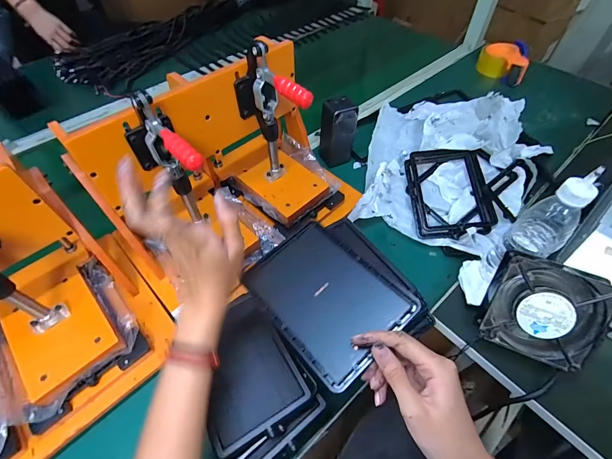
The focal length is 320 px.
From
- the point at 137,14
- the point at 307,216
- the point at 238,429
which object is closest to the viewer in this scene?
the point at 238,429

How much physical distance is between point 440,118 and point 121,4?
1.92m

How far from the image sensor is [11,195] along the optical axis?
12.94 inches

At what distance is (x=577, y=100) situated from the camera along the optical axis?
819mm

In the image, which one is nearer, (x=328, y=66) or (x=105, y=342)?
(x=105, y=342)

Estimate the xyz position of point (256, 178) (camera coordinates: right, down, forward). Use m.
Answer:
(-0.088, -0.092, 0.567)

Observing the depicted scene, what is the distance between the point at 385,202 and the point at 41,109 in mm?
1013

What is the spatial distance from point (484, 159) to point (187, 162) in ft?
1.75

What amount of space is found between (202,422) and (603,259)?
51.1 centimetres

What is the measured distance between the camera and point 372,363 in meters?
0.29

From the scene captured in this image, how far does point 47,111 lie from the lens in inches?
36.78

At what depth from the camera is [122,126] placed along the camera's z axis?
1.205ft

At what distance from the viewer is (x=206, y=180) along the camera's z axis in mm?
573

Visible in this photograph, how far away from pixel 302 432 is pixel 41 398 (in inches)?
12.00

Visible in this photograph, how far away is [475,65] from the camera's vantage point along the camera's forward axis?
88.9 cm

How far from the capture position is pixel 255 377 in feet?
1.28

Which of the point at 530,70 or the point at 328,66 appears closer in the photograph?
the point at 530,70

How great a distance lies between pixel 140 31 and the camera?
100.8 centimetres

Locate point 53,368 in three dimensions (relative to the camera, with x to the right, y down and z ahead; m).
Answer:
(-0.305, 0.168, 0.384)

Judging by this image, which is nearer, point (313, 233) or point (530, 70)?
point (313, 233)

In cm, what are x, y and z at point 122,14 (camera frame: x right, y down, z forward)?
(-99.9, -116.9, 173.3)

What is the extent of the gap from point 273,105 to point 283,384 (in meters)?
0.38

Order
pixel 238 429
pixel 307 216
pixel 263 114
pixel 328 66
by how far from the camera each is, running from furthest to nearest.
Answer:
pixel 328 66
pixel 307 216
pixel 263 114
pixel 238 429
